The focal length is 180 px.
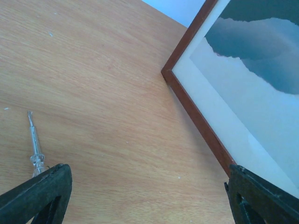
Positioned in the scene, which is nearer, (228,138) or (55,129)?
(55,129)

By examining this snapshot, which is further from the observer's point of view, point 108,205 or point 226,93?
point 226,93

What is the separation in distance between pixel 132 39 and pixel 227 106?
0.25 meters

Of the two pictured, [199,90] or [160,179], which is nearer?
[160,179]

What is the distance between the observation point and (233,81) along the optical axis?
27.6 centimetres

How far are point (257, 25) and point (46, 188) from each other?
29.4cm

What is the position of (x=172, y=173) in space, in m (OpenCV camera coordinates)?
(0.037, 0.097, 0.283)

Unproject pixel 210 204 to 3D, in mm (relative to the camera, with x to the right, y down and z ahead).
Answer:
(100, 149, 288)

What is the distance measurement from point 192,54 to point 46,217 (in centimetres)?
31.7

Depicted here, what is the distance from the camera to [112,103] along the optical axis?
29.6cm

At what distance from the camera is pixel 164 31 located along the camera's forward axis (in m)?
0.51

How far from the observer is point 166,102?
0.36m

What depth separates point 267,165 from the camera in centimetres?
24.9

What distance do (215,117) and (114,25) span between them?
0.29 meters

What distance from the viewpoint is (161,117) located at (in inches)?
13.08

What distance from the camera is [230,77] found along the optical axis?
0.913 feet

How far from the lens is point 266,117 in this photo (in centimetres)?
24.5
